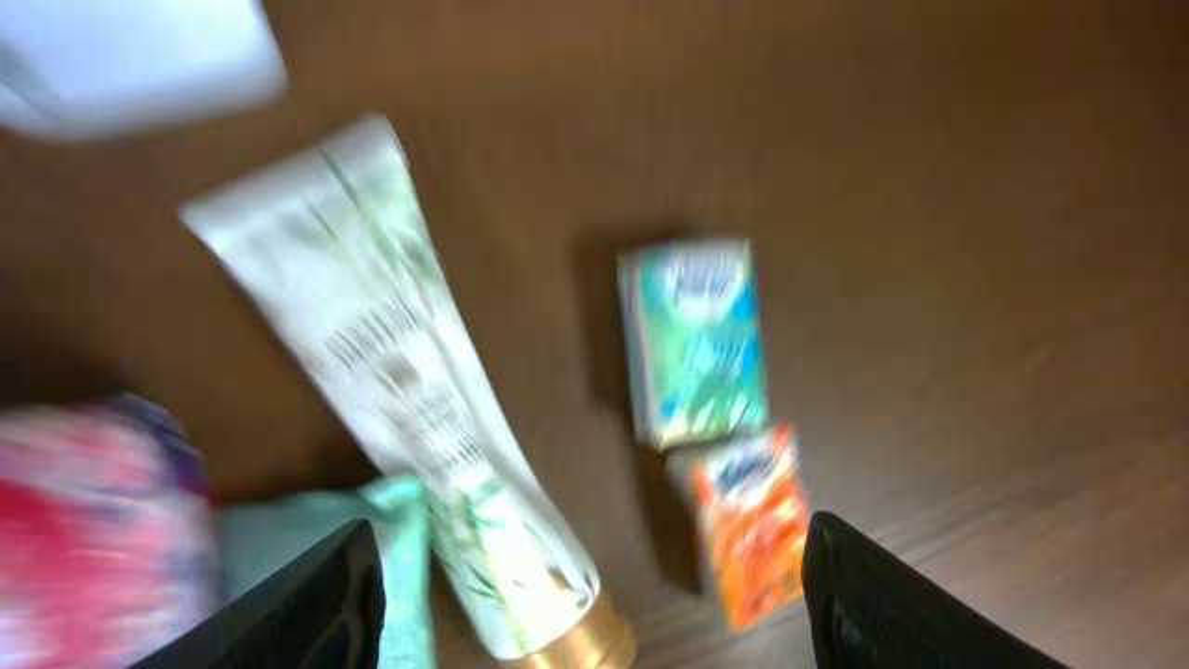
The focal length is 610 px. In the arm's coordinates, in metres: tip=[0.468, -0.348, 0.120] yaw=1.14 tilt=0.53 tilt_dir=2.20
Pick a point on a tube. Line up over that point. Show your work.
Tube: pixel (311, 229)
Where the gripper would land: (505, 439)
Error right in the picture ≈ -0.057 m
Error up in the picture ≈ 0.064 m
Picture right, in the arm's axes = (cos(yaw), sin(yaw)) = (cos(1.14), sin(1.14)) = (0.418, 0.909)
Picture up, in the arm's axes = (-sin(yaw), cos(yaw)) = (-0.909, 0.418)
Move = error right × picture right + error up × picture up = -0.057 × (0.418, 0.909) + 0.064 × (-0.909, 0.418) = (-0.082, -0.025) m
Goal = tip + move = (0.468, -0.348) + (-0.082, -0.025) = (0.386, -0.373) m
Distance to move = √((-0.082)² + (-0.025)²) = 0.086 m
Already lined up (within 0.02 m)? 0.086 ≥ 0.02, so no
